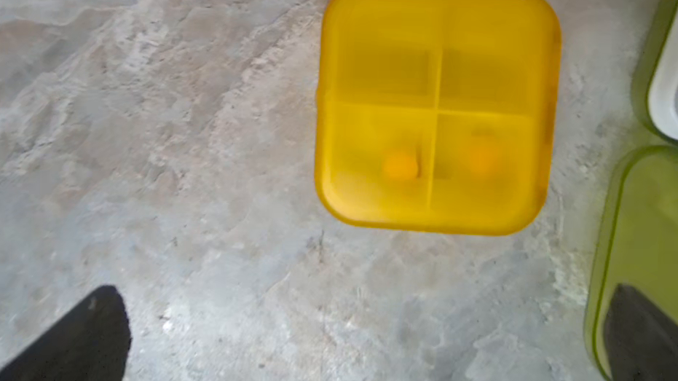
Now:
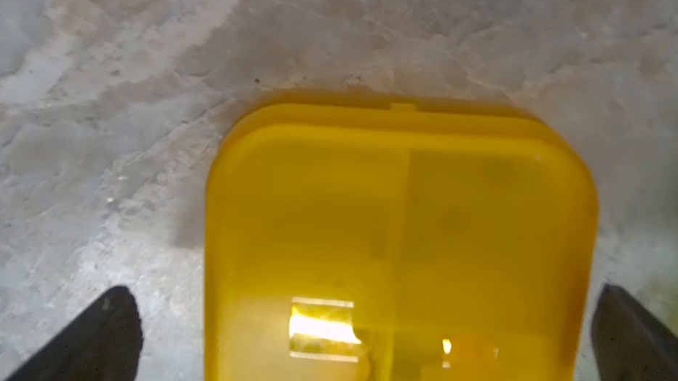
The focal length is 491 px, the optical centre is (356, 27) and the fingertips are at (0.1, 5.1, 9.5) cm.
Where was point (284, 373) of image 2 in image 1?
[367, 154]
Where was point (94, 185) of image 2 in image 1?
[236, 48]
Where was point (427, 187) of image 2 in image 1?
[456, 23]
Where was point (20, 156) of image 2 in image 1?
[190, 28]
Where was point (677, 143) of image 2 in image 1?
[617, 18]
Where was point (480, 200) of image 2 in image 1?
[488, 30]
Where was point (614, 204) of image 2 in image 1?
[578, 60]
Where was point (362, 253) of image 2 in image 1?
[415, 71]
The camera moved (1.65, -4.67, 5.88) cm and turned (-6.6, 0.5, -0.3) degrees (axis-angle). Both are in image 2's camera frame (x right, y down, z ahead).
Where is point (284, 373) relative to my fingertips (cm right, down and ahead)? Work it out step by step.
Match in image 1: (367, 154)
Lens distortion: small
Without the rotation = (367, 154) rotated by (6.6, -0.5, 0.3) degrees = (362, 95)
Parallax in y = 95 − 373 = -278 px
Pixels from centre = 95 − 27 = 68 px
Depth = (focal length × move down − pixels from centre × move ahead) / parallax = (491 × (-4.67) − 68 × 5.88) / (-278) = (-2292.97 − 399.84) / (-278) = -2692.81 / (-278) = 9.7 cm
Right of the camera ≈ -1.4 cm
Down from the camera ≈ 6.3 cm
From the fingertips = (right, down, depth) − fingertips = (-1.4, 6.3, 9.7) − (0.1, 5.1, 9.5) = (-1.5, 1.2, 0.2) cm
Between the fingers? maybe
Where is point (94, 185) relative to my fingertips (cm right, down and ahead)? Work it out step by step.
Match in image 1: (236, 48)
Lens distortion: small
Without the rotation = (236, 48) rotated by (6.6, -0.5, 0.3) degrees = (231, -9)
Parallax in y = -9 − 185 = -194 px
Pixels from centre = -9 − 27 = -36 px
Depth = (focal length × move down − pixels from centre × move ahead) / parallax = (491 × (-4.67) − (-36) × 5.88) / (-194) = (-2292.97 − (-211.68)) / (-194) = -2081.29 / (-194) = 10.7 cm
Right of the camera ≈ -5.7 cm
Down from the camera ≈ 3.2 cm
From the fingertips = (right, down, depth) − fingertips = (-5.7, 3.2, 10.7) − (0.1, 5.1, 9.5) = (-5.8, -1.9, 1.2) cm
Between the fingers? no
